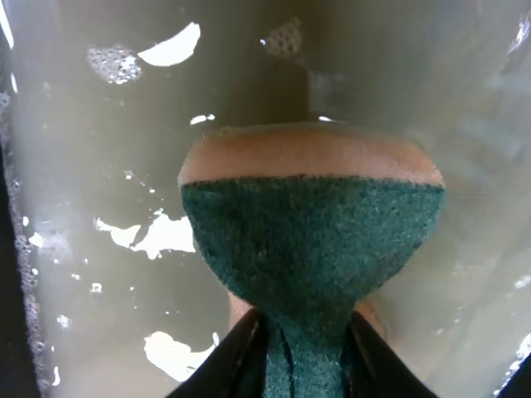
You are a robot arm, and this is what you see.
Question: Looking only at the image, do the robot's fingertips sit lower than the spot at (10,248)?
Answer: yes

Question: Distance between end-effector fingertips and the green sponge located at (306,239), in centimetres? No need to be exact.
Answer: about 3 centimeters

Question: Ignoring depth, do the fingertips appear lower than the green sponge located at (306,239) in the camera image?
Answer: yes

